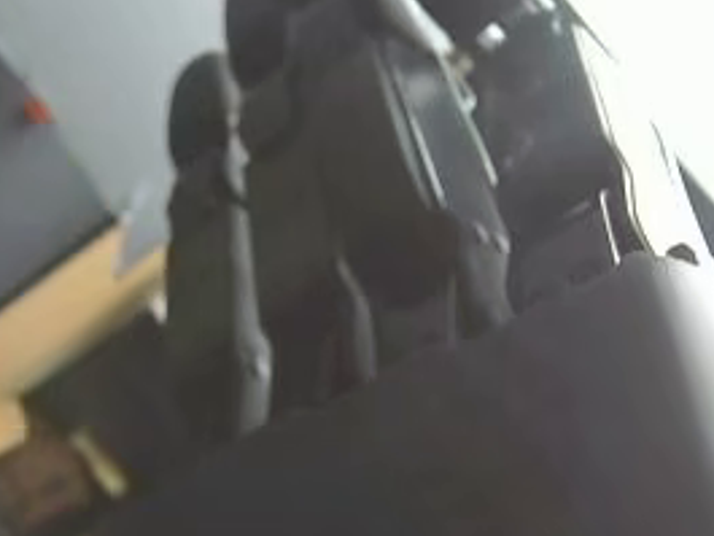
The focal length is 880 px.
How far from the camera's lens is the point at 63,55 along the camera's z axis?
256mm

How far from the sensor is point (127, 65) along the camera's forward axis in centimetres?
25.5

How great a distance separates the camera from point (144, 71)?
0.837ft

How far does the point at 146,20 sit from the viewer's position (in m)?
0.256
